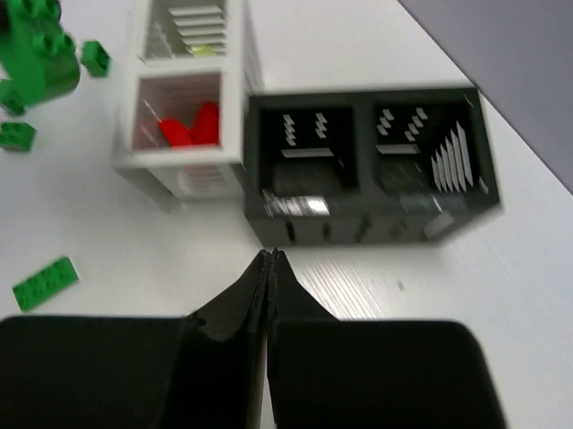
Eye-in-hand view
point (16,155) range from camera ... 44 cm
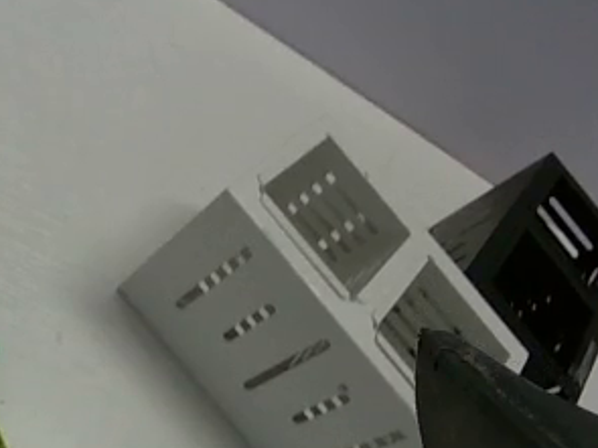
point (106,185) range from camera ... 52 cm
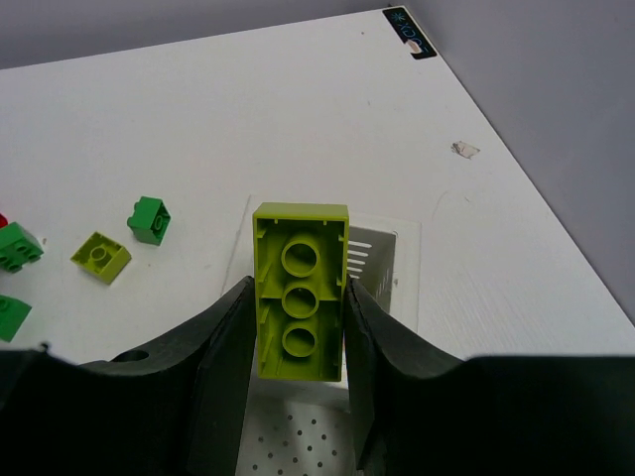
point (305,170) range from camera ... 41 cm
